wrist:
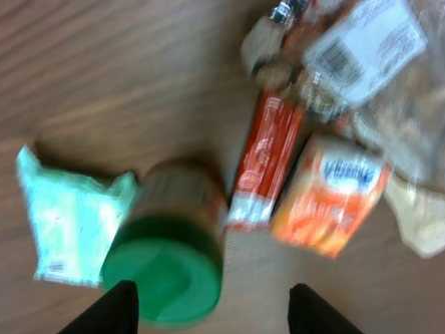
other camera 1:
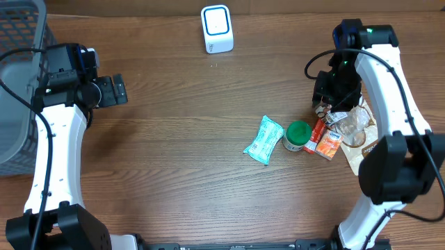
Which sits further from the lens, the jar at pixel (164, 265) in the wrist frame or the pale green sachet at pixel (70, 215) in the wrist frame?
pale green sachet
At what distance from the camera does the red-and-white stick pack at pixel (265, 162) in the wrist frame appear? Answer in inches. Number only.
8.4
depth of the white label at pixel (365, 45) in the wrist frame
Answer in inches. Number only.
5.9
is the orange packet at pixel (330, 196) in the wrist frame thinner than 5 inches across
Yes
